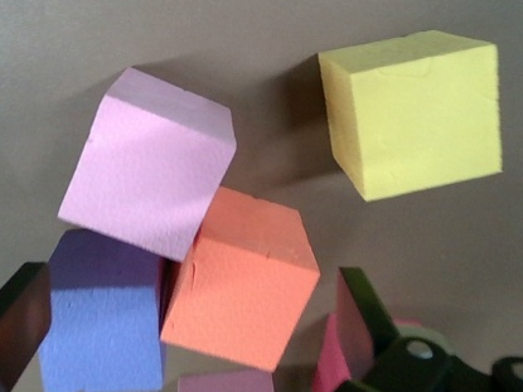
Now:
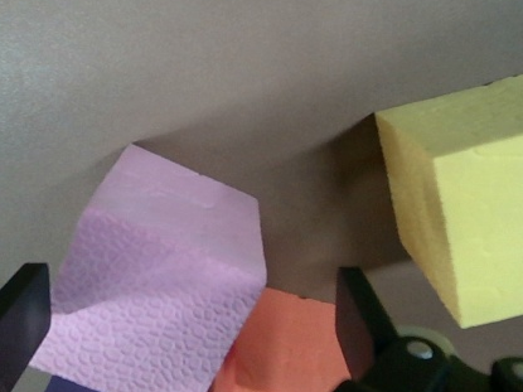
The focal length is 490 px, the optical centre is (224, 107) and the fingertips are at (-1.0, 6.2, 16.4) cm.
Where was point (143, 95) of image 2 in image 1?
[140, 28]
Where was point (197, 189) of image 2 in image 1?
[183, 97]
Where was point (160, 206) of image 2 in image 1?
[155, 103]
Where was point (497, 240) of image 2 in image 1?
[391, 136]
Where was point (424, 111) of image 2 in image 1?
[353, 51]
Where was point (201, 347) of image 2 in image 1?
[190, 198]
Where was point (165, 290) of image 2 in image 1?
[163, 156]
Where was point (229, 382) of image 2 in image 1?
[201, 236]
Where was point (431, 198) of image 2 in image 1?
[349, 106]
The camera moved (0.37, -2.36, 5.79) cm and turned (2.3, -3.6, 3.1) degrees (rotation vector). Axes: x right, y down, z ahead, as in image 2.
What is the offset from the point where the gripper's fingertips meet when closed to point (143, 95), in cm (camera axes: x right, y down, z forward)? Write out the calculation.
Match in image 1: (140, 28)
Lens distortion: small
With the camera's turn undone = (140, 28) rotated by (-2.3, 3.6, -3.1) degrees = (168, 52)
Shift in y = 52 - 95 = -43 px
Pixels from centre = 52 - 107 = -55 px
Depth = (focal length × move down - pixels from centre × move ahead) / shift = (490 × (-2.36) - (-55) × 5.79) / (-43) = (-1156.4 - (-318.45)) / (-43) = -837.95 / (-43) = 19.5 cm
Right of the camera = (x - centre x) × depth / focal length = (143 - 224) × 19.5 / 490 = -3.2 cm
Down from the camera = (y - centre y) × depth / focal length = (95 - 107) × 19.5 / 490 = -0.5 cm
From the fingertips = (right, down, depth) - fingertips = (-3.2, -0.5, 19.5) - (-1.0, 6.2, 16.4) = (-2.2, -6.7, 3.1) cm
Would the fingertips close on that exact spot? no
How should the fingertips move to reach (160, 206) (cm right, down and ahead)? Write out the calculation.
Match in image 1: (155, 103)
Lens distortion: small
With the camera's turn undone = (155, 103) rotated by (-2.3, 3.6, -3.1) degrees = (187, 126)
Shift in y = 126 - 206 = -80 px
Pixels from centre = 126 - 107 = 19 px
Depth = (focal length × move down - pixels from centre × move ahead) / shift = (490 × (-2.36) - 19 × 5.79) / (-80) = (-1156.4 - 110.01) / (-80) = -1266.41 / (-80) = 15.8 cm
Right of the camera = (x - centre x) × depth / focal length = (160 - 224) × 15.8 / 490 = -2.1 cm
Down from the camera = (y - centre y) × depth / focal length = (206 - 107) × 15.8 / 490 = 3.2 cm
From the fingertips = (right, down, depth) - fingertips = (-2.1, 3.2, 15.8) - (-1.0, 6.2, 16.4) = (-1.1, -3.0, -0.6) cm
Would the fingertips close on that exact spot? no
